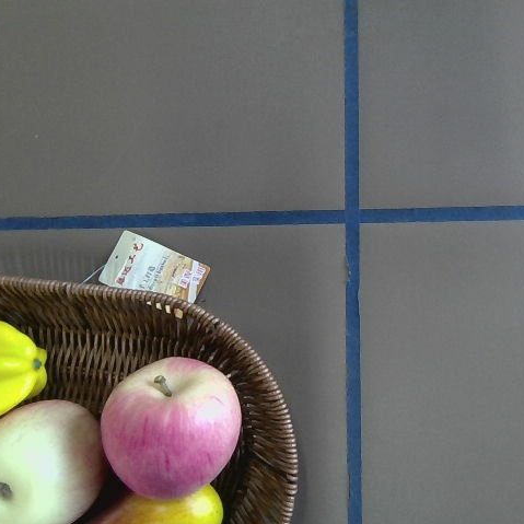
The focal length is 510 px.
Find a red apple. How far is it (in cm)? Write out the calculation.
Pixel: (172, 416)
Edges: (143, 368), (202, 485)
Size in the image = √((202 - 143)² + (485 - 368)²) = 131 px
True size ≈ 7.9 cm
Distance from the camera = focal length × true size / size in the image = 510 × 7.9 / 131 = 30.8 cm
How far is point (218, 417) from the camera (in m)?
0.294
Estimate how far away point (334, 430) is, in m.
0.361
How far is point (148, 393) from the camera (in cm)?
29.8
